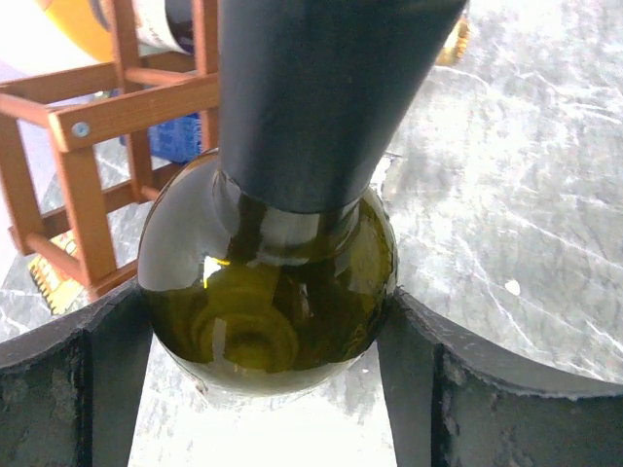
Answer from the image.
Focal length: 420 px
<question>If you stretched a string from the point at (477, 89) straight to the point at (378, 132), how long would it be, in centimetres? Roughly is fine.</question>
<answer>It's about 35 centimetres.</answer>
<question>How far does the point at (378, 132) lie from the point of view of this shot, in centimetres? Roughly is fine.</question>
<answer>Roughly 7 centimetres from the viewpoint.</answer>
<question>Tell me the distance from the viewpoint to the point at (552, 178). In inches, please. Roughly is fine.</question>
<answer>It's 13 inches away.</answer>
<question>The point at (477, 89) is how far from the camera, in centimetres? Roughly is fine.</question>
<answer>Roughly 37 centimetres.</answer>
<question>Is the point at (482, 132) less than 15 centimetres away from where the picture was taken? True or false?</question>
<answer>False</answer>
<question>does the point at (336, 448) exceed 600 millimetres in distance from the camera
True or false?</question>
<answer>False</answer>
